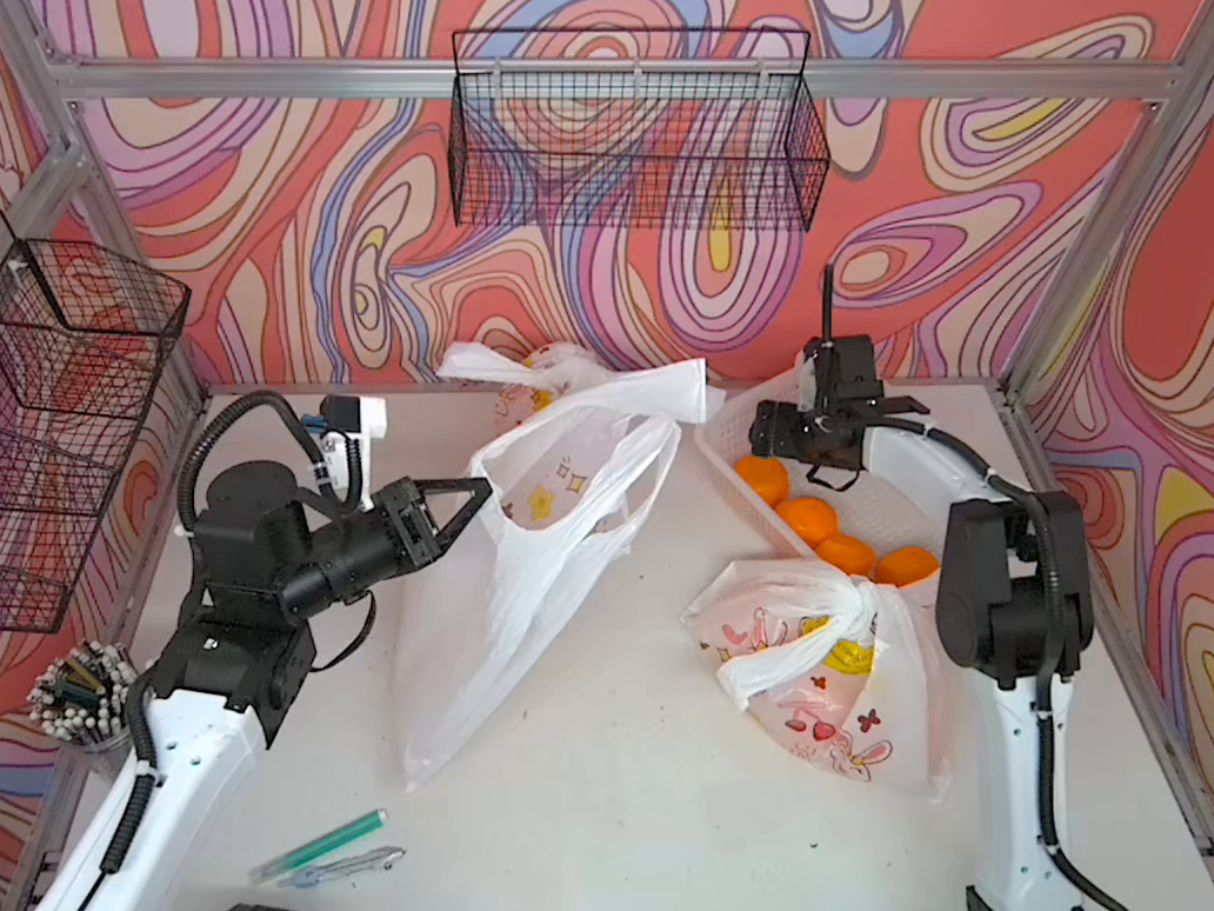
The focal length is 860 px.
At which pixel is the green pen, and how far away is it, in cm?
(265, 868), 81.2 cm
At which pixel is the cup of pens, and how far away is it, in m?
(75, 687), 0.771 m
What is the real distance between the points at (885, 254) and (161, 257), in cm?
92.6
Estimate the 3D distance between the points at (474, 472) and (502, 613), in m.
0.12
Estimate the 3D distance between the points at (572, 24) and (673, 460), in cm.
54.6
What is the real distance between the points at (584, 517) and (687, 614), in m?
0.40
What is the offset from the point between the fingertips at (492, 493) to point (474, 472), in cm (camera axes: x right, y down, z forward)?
-1.5, -1.7, 0.7
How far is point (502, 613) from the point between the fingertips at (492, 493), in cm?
9.9
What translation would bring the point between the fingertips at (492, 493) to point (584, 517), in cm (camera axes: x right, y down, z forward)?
7.4, 1.5, -7.7
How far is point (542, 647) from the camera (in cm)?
68.7
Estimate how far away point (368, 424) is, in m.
0.66
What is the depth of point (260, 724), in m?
0.53
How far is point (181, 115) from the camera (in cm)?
95.6
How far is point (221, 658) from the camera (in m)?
0.54
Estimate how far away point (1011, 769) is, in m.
0.64
